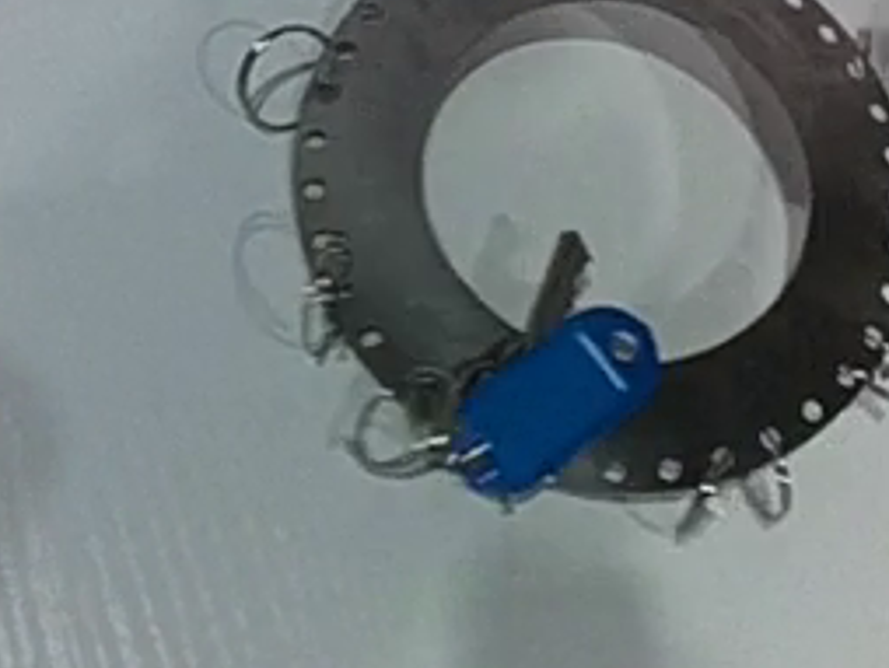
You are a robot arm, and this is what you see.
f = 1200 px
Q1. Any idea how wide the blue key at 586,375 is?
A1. Around 0.9 inches, I'd say.

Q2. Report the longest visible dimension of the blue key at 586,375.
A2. I'd put the blue key at 586,375 at 1.8 inches.

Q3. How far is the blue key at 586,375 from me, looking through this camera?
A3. The camera is 9.0 inches from the blue key at 586,375.

